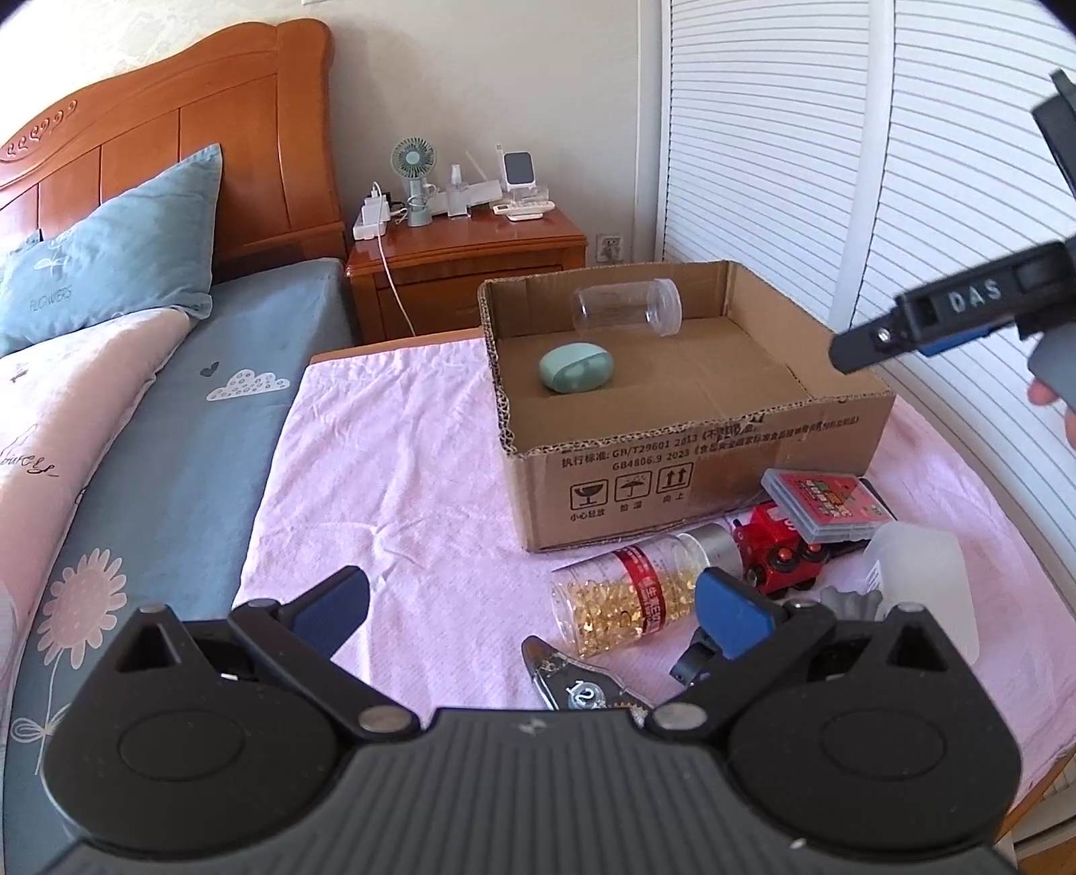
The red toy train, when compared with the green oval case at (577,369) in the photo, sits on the right.
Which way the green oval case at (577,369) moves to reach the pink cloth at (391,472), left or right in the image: left.
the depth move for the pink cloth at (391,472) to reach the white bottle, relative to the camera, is closer
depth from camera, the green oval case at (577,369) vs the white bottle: farther
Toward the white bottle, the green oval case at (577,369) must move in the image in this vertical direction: down.
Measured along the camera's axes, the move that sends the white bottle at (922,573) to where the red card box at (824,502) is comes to 4.6 centimetres left, 3.8 centimetres up and 4.4 centimetres forward.
